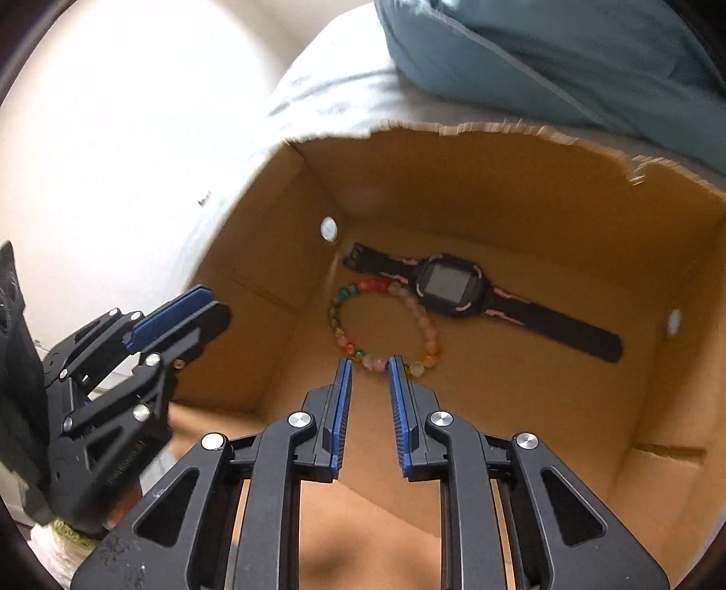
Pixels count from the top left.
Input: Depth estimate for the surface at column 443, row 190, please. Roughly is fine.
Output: 17 centimeters.
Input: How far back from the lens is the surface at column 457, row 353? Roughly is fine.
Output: 18 centimeters.
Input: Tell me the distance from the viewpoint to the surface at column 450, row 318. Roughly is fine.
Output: 19 centimeters.
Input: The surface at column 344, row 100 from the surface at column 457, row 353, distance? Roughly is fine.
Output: 44 centimeters.
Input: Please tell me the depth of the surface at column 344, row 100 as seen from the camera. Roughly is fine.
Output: 39 centimeters.
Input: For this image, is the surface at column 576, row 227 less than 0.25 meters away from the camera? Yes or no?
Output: Yes.
